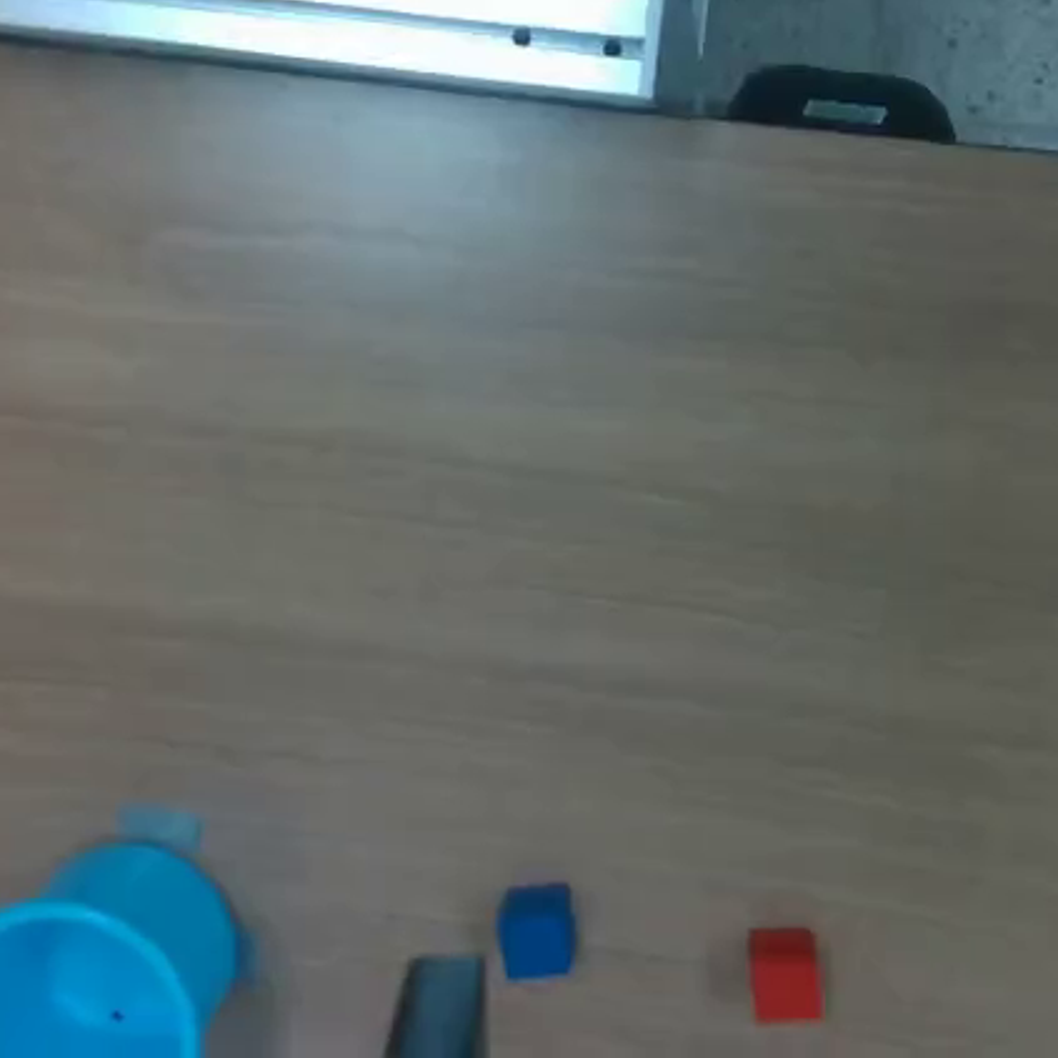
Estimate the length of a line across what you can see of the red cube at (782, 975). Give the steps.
Real size ≈ 2.5 cm
Edge pixels: (750, 977), (818, 973)
Apparent size = √((818 − 750)² + (977 − 973)²) = 68 px
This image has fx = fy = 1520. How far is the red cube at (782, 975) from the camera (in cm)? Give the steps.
Distance = focal length × real size ÷ apparent size = 1520 × 2.5 ÷ 68 = 55.9 cm
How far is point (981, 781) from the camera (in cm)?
58.8
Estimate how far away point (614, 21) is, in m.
0.493
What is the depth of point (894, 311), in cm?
55.7
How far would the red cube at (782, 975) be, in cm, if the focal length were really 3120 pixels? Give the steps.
Distance = focal length × real size ÷ apparent size = 3120 × 2.5 ÷ 68 = 114.7 cm
